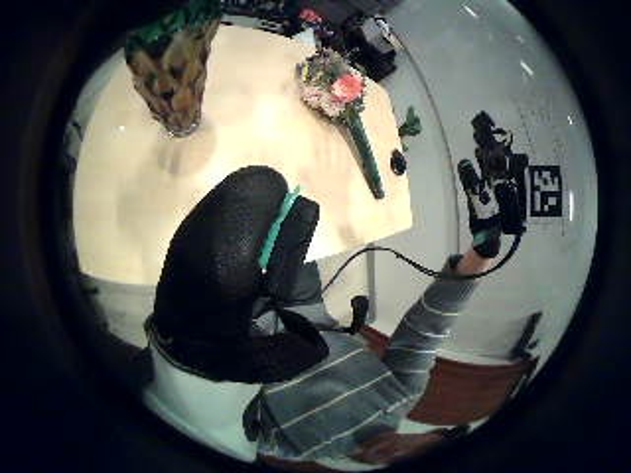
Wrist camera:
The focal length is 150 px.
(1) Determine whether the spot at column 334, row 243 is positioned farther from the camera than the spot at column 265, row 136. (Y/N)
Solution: Y
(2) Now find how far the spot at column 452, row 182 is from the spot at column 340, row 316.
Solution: Estimated: 1587 millimetres.
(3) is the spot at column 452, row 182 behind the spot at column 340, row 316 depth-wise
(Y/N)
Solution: N
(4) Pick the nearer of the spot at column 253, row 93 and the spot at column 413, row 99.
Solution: The spot at column 253, row 93 is closer.
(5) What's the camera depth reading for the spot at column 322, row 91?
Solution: Maybe 300 millimetres.
